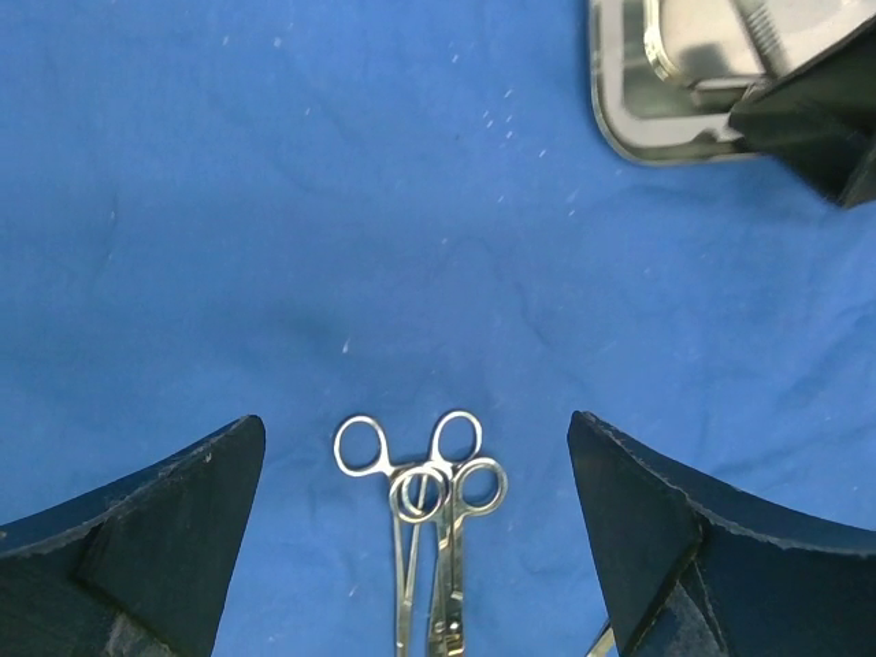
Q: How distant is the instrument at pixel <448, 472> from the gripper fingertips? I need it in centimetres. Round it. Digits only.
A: 12
